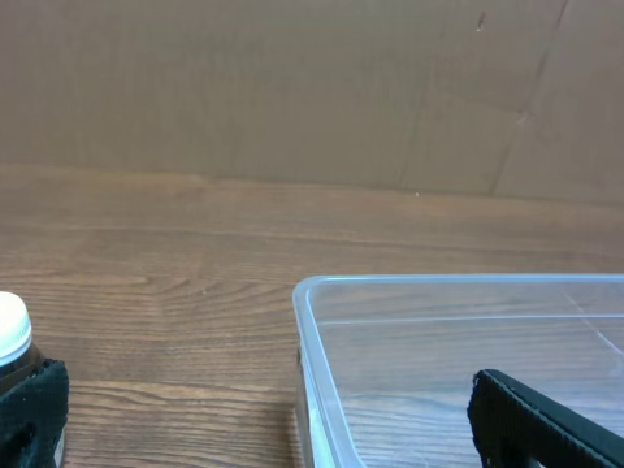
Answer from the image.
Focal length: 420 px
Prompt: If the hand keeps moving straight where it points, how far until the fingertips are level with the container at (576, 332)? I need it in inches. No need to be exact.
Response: It's 7 inches.

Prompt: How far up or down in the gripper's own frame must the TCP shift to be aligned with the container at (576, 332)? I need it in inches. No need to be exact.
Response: Shift 5 inches down.

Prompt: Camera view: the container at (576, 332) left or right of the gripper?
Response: Should be right.

